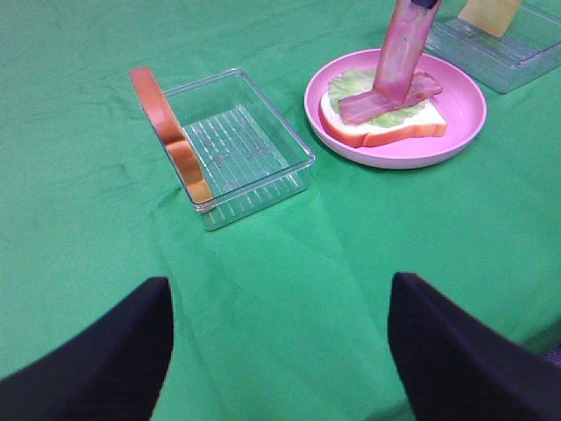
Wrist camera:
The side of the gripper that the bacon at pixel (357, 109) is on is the right.
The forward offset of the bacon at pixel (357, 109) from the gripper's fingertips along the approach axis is 15.8 inches.
